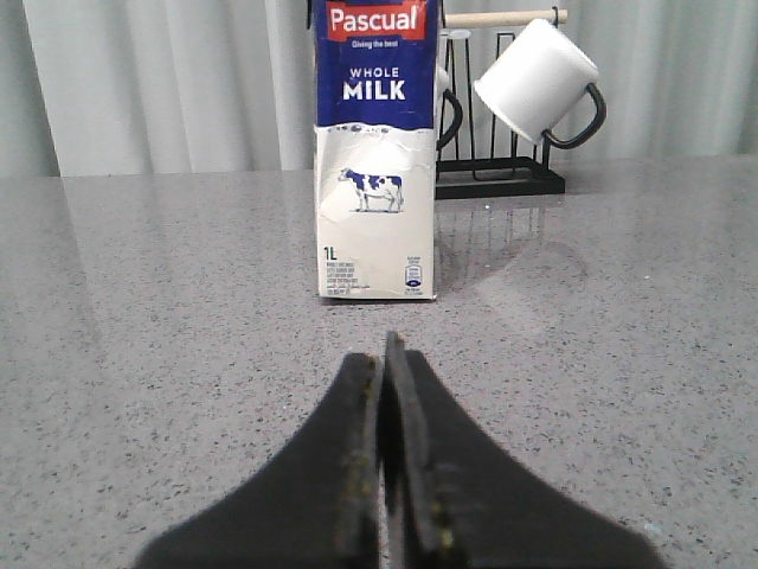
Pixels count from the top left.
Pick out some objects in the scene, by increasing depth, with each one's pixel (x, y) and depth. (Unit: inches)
1. blue white milk carton: [376, 151], 13.4 in
2. white mug: [541, 74], 21.2 in
3. black dish rack: [496, 170], 27.9 in

